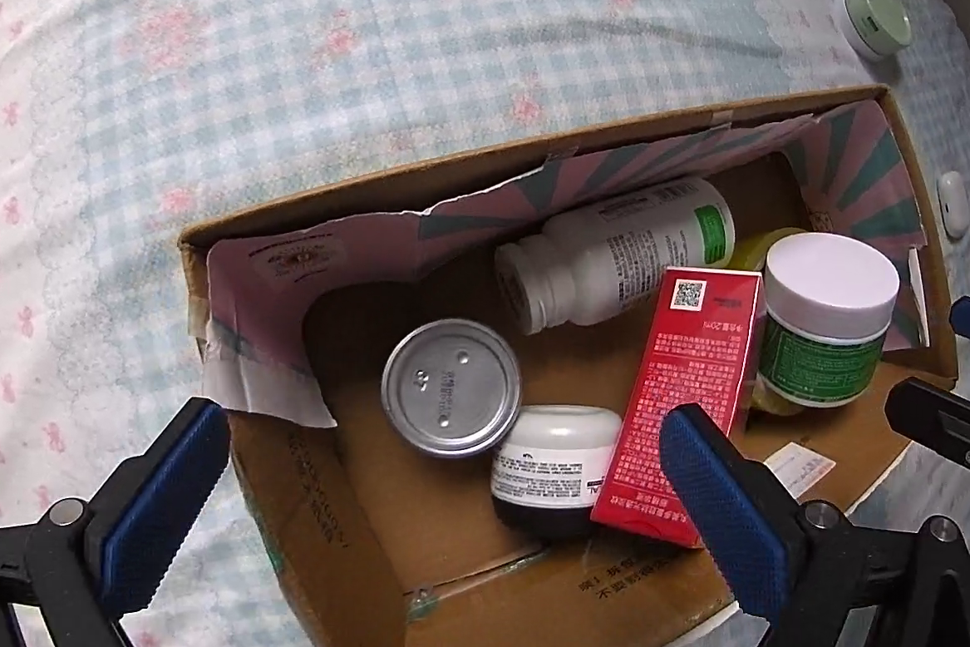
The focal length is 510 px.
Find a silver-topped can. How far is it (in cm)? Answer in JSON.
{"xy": [453, 375], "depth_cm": 18.5}
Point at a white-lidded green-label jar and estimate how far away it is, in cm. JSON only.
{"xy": [831, 288], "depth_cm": 16.9}
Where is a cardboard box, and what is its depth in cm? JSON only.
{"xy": [444, 619], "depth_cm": 17.7}
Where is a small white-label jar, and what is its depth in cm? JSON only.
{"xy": [550, 465], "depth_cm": 17.6}
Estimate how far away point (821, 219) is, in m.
0.250
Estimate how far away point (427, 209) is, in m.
0.145
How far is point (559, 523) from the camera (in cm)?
17.3
